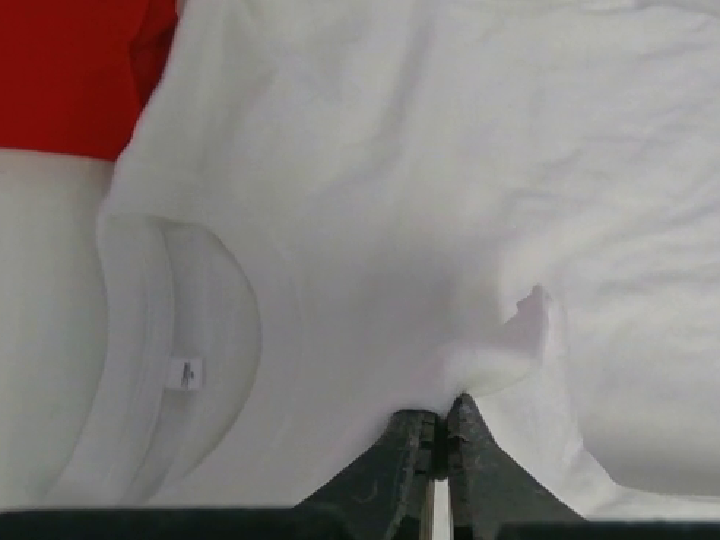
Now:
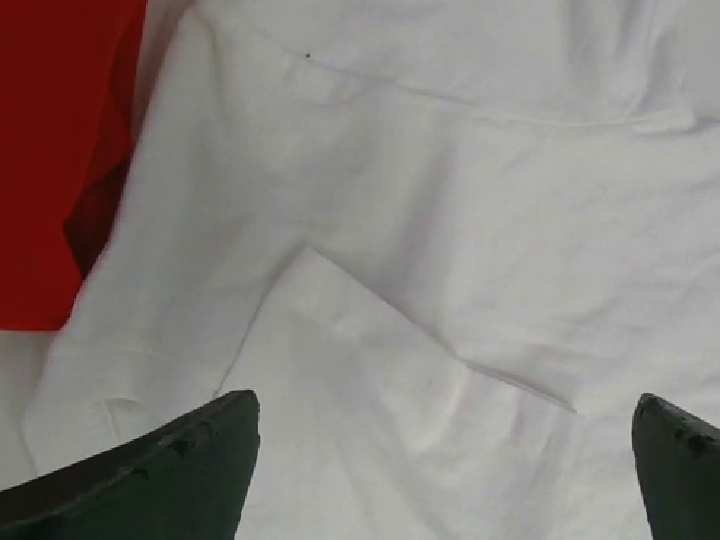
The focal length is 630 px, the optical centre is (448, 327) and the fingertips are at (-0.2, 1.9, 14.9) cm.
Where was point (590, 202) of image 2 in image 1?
[551, 67]
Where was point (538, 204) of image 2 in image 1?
[506, 69]
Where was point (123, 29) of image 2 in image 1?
out of view
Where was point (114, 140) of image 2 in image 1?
[164, 7]
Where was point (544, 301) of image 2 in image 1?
[518, 150]
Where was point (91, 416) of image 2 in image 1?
[145, 230]
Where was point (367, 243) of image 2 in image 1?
[366, 99]
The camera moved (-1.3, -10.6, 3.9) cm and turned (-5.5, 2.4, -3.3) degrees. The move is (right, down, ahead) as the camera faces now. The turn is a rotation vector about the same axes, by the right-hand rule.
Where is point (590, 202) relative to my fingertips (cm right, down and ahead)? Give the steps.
Match in image 1: (551, 67)
Lens distortion: small
With the camera's turn undone = (551, 67) rotated by (5.5, -2.4, 3.3) degrees = (545, 1)
Parallax in y = 1 - 202 = -201 px
Pixels from centre = 1 - 327 = -326 px
Depth = (focal length × move down - pixels from centre × move ahead) / parallax = (630 × (-10.6) - (-326) × 3.9) / (-201) = (-6678 - (-1271.4)) / (-201) = -5406.6 / (-201) = 26.9 cm
Right of the camera = (x - centre x) × depth / focal length = (590 - 448) × 26.9 / 630 = 6.1 cm
Down from the camera = (y - centre y) × depth / focal length = (202 - 327) × 26.9 / 630 = -5.3 cm
From the fingertips = (right, down, depth) - fingertips = (6.1, -5.3, 26.9) - (-0.2, 1.9, 14.9) = (6.3, -7.2, 12.0) cm
Between the fingers? no
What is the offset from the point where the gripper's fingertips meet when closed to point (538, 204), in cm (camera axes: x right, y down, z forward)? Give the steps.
Match in image 1: (506, 69)
Lens distortion: small
With the camera's turn undone = (506, 69) rotated by (5.5, -2.4, 3.3) degrees = (499, 0)
Parallax in y = 0 - 204 = -204 px
Pixels from centre = 0 - 327 = -327 px
Depth = (focal length × move down - pixels from centre × move ahead) / parallax = (630 × (-10.6) - (-327) × 3.9) / (-204) = (-6678 - (-1275.3)) / (-204) = -5402.7 / (-204) = 26.5 cm
Right of the camera = (x - centre x) × depth / focal length = (538 - 448) × 26.5 / 630 = 3.8 cm
Down from the camera = (y - centre y) × depth / focal length = (204 - 327) × 26.5 / 630 = -5.2 cm
From the fingertips = (right, down, depth) - fingertips = (3.8, -5.2, 26.5) - (-0.2, 1.9, 14.9) = (4.0, -7.1, 11.6) cm
Between the fingers? no
